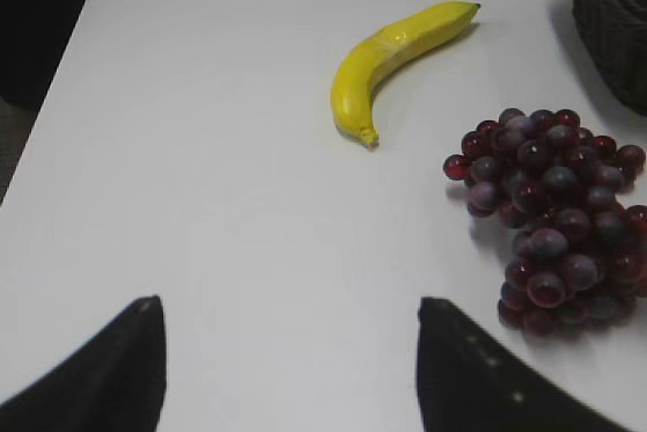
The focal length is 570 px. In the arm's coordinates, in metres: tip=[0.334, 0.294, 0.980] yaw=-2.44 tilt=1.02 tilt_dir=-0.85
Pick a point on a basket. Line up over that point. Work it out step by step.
Basket: pixel (612, 8)
Going straight down, the gripper lands: below the picture
Error right in the picture ~ 0.206 m
Error up in the picture ~ 0.272 m
Picture right, in the arm's axes = (cos(yaw), sin(yaw)) = (cos(-2.44), sin(-2.44)) = (-0.764, -0.645)
Picture up, in the arm's axes = (-sin(yaw), cos(yaw)) = (0.645, -0.764)
Move = error right * picture right + error up * picture up = 0.206 * (-0.764, -0.645) + 0.272 * (0.645, -0.764) = (0.018, -0.341) m
New position = tip + move = (0.334, 0.294) + (0.018, -0.341) = (0.352, -0.047) m
Distance to move = sqrt(0.018**2 + (-0.341)**2) = 0.341 m
Already lined up (within 0.02 m)? 0.341 >= 0.02, so no
